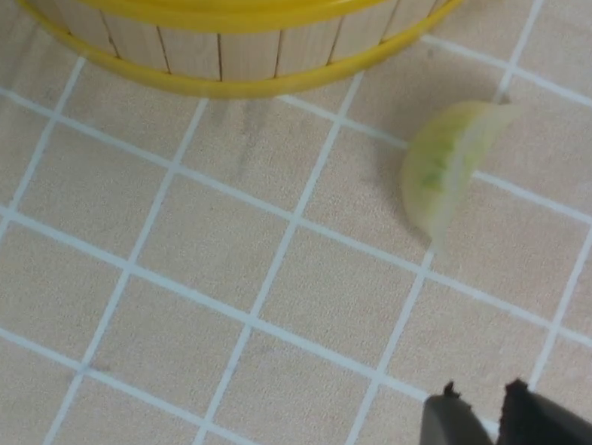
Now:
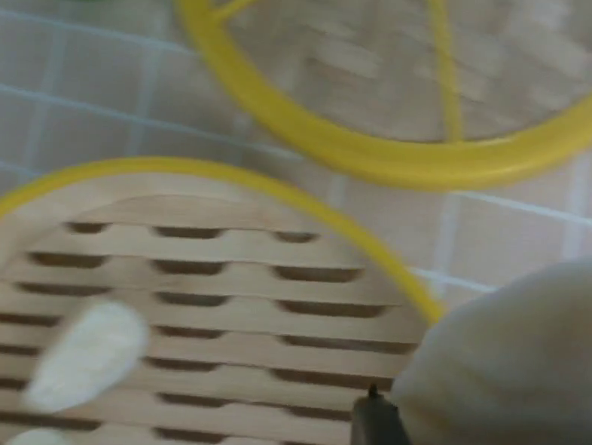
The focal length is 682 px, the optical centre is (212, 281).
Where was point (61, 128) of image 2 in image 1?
out of view
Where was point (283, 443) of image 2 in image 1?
out of view
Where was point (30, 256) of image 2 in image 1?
out of view
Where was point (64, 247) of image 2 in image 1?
out of view
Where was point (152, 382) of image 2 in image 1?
out of view
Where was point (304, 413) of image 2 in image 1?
out of view
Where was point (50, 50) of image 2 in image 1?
out of view
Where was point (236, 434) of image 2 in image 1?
out of view
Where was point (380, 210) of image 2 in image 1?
out of view
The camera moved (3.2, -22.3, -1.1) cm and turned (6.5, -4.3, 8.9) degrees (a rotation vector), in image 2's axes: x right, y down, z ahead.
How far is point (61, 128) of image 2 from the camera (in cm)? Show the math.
Same point in image 1: out of view, so can't triangulate
Depth by eye: about 33.2 cm
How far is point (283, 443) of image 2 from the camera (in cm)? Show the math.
Same point in image 1: out of view, so can't triangulate
Depth by eye: about 26.2 cm
